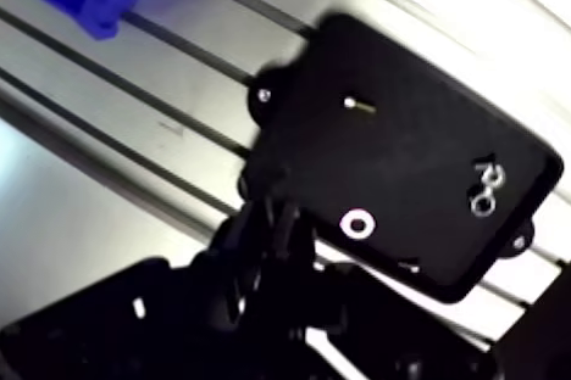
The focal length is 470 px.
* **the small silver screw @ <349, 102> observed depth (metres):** 0.31
